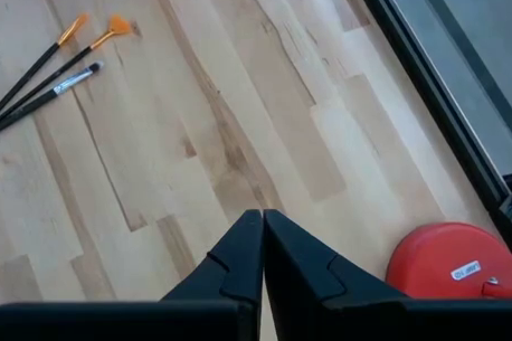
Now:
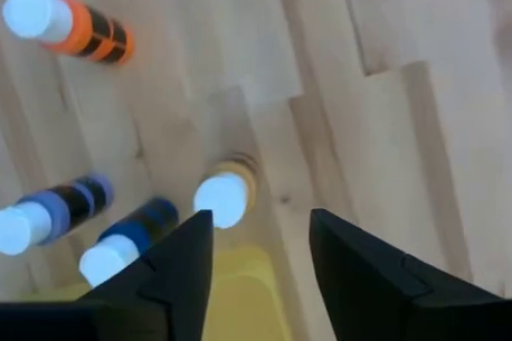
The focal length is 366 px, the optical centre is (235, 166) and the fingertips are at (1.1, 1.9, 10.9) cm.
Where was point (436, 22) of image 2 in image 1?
[175, 187]
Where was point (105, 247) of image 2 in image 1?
out of view
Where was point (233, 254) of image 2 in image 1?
out of view
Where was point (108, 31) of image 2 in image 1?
out of view
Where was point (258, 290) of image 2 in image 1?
out of view
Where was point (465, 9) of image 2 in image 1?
[192, 176]
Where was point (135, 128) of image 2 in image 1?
out of view
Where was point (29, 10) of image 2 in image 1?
out of view
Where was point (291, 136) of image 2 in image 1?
[75, 292]
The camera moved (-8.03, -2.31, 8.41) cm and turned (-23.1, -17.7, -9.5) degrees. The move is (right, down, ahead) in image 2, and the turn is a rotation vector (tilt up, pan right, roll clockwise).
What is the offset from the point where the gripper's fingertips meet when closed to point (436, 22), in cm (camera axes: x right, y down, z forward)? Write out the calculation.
Match in image 1: (175, 187)
Lens distortion: small
Without the rotation = (175, 187) rotated by (23.1, 17.7, 9.5) degrees = (300, 32)
Parallax in x = 300 − 436 = -136 px
Pixels from centre = 300 − 235 = 65 px
Depth = (focal length × move right − pixels from centre × move ahead) / parallax = (366 × (-8.03) − 65 × 8.41) / (-136) = (-2938.98 − 546.65) / (-136) = -3485.63 / (-136) = 25.6 cm
Right of the camera ≈ 14.2 cm
Down from the camera ≈ -10.2 cm
Offset = (right, down, depth) − fingertips = (14.2, -10.2, 25.6) − (1.1, 1.9, 10.9) = (13.1, -12.1, 14.7) cm
Between the fingers? no
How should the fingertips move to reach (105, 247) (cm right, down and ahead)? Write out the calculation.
Match in image 1: out of view, so can't triangulate
Estimated depth ≈ 20.5 cm
Right of the camera = (x − centre x) × depth / focal length = (105 − 235) × 20.5 / 366 = -7.3 cm
Down from the camera = (y − centre y) × depth / focal length = (247 − 166) × 20.5 / 366 = 4.5 cm
Offset = (right, down, depth) − fingertips = (-7.3, 4.5, 20.5) − (1.1, 1.9, 10.9) = (-8.4, 2.6, 9.6) cm
Between the fingers? no
